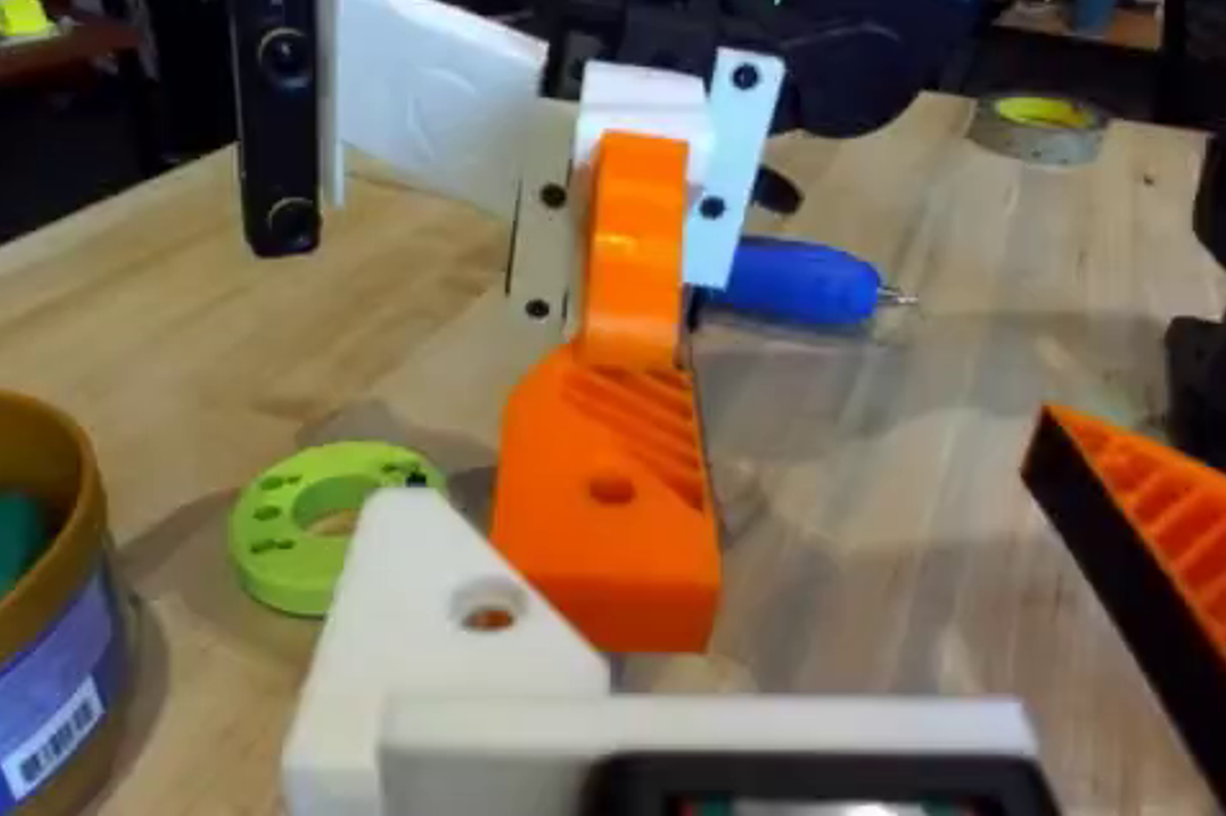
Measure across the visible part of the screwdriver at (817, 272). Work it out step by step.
True span: about 4.5 cm
Edges: (808, 323), (822, 245)
Apparent span = sqrt((822 - 808)^2 + (323 - 245)^2) = 79 px
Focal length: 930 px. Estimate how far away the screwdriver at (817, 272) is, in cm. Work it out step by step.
Distance from the camera = focal length * true span / apparent span = 930 * 4.5 / 79 = 53.0 cm
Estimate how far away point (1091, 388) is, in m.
0.498
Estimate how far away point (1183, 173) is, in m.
0.752
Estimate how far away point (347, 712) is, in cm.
11.6
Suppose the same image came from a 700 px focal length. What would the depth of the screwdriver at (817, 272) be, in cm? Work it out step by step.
Distance from the camera = focal length * true span / apparent span = 700 * 4.5 / 79 = 39.9 cm
